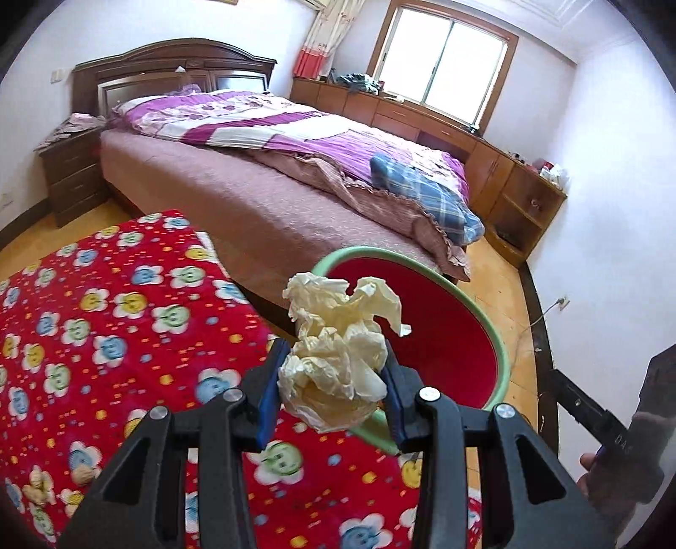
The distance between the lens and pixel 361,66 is 2445 millimeters.
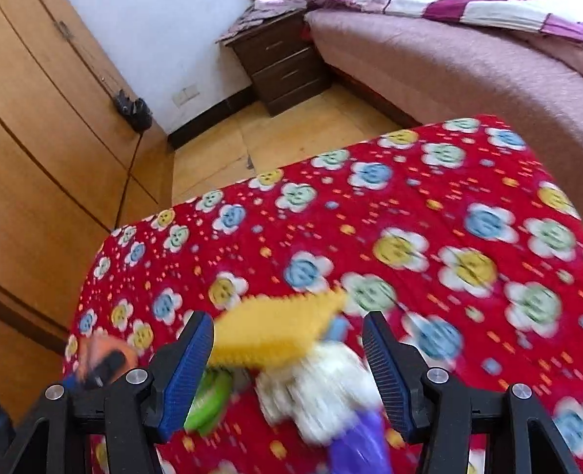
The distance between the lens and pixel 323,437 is 124 millimeters.
